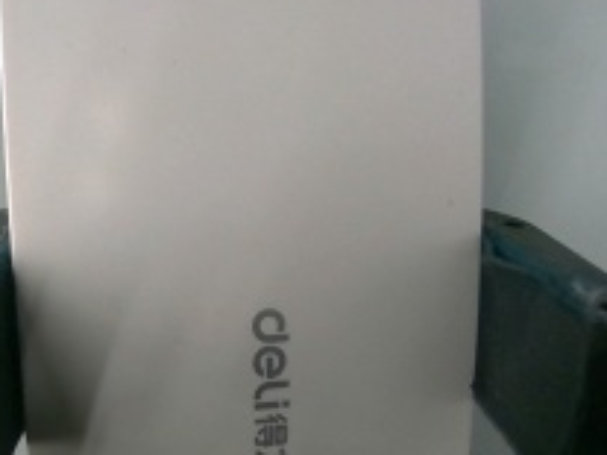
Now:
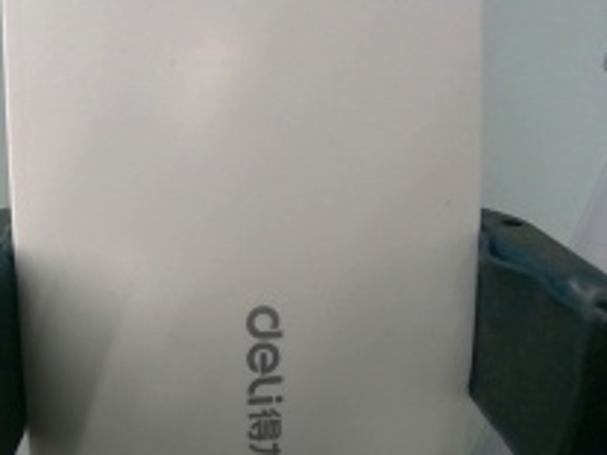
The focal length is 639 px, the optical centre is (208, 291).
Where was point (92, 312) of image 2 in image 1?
moved
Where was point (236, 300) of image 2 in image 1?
moved
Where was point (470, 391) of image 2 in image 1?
on the gripper
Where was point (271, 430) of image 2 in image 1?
moved
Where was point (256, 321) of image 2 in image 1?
moved
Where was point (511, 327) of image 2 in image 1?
on the gripper
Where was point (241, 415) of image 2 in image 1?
moved
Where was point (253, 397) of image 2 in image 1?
moved
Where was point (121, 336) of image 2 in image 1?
moved
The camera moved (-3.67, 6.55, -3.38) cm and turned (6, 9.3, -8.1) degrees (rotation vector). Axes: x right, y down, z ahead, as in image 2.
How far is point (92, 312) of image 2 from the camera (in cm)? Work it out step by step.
In image 1: it moved, so can't triangulate
Estimated depth ≈ 9.2 cm
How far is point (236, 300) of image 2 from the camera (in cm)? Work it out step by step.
In image 1: it moved, so can't triangulate
Estimated depth ≈ 9.2 cm
